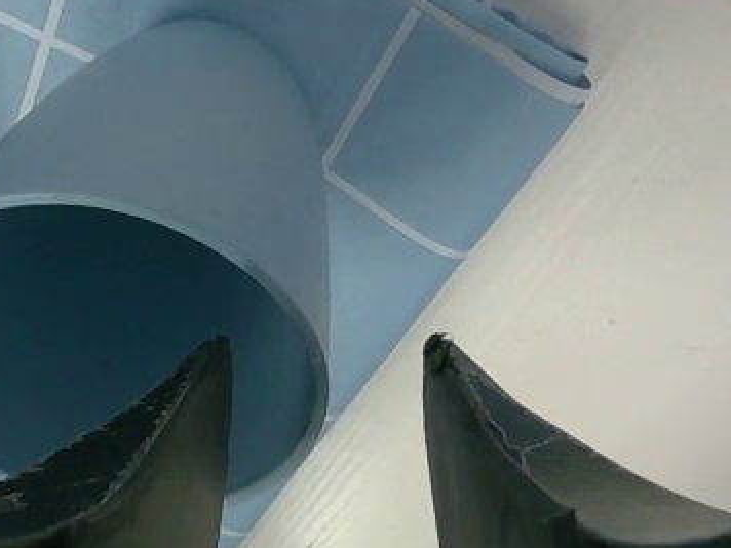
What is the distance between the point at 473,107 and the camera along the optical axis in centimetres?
21.0

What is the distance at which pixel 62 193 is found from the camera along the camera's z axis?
112 millimetres

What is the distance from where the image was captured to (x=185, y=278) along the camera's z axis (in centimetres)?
19.9

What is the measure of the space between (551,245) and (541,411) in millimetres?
74

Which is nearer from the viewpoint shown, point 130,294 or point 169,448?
point 169,448

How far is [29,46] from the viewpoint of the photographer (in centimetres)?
20.9

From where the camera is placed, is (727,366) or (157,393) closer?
(157,393)

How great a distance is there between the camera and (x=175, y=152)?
0.13m

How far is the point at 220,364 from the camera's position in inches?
4.98

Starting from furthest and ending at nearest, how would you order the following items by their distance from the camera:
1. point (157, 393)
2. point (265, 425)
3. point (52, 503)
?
point (265, 425), point (157, 393), point (52, 503)

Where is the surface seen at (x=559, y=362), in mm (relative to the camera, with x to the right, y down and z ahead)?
(66, 30, 278)

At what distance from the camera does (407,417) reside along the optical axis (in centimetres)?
29.7

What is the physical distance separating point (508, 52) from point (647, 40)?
0.04m

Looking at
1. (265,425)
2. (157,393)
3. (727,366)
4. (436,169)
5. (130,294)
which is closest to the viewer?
(157,393)

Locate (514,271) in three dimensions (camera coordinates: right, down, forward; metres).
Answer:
(0.047, -0.001, 0.255)

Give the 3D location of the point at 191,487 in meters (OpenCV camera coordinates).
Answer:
(-0.022, 0.027, 0.102)

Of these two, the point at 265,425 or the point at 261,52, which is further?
the point at 261,52

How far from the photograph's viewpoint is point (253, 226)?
125 millimetres

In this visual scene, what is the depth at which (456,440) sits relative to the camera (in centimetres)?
10.6

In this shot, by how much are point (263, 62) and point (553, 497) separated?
144mm

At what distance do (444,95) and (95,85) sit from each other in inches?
3.72

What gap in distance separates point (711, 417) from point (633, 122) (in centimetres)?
12.8

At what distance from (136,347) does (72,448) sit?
92 mm
